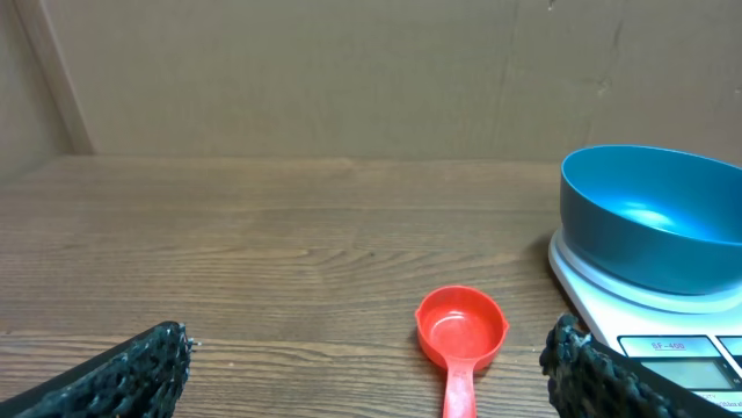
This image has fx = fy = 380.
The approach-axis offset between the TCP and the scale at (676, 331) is 13.8 centimetres.
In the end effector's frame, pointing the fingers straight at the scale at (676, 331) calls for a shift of 22.5 centimetres right and 13.0 centimetres down.
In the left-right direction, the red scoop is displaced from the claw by 7.2 centimetres right.
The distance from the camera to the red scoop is 29.9 centimetres.
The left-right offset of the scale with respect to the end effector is 22.5 centimetres right.
